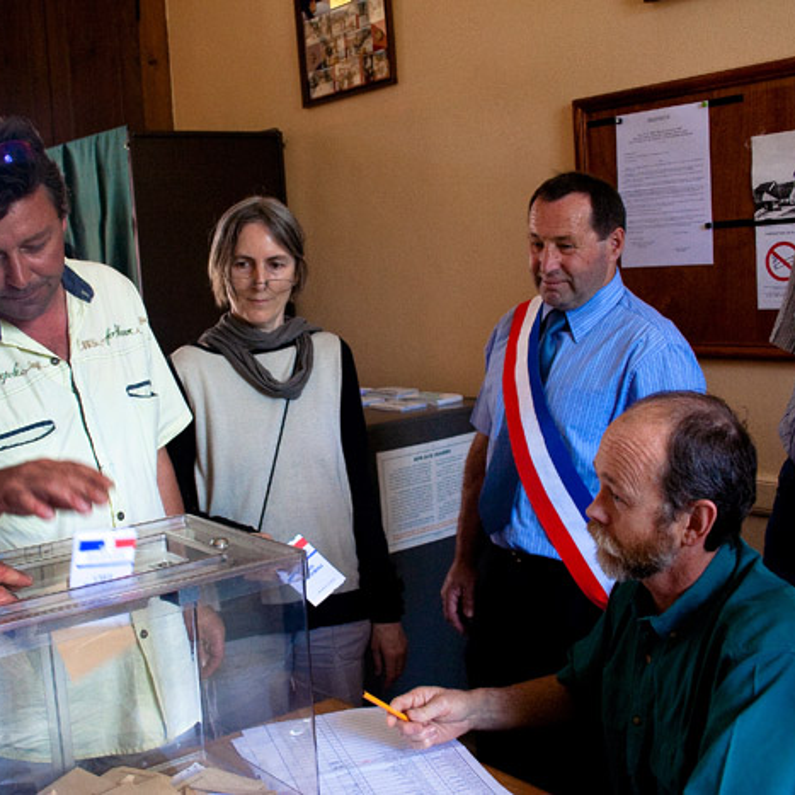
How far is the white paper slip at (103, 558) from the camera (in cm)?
110.5
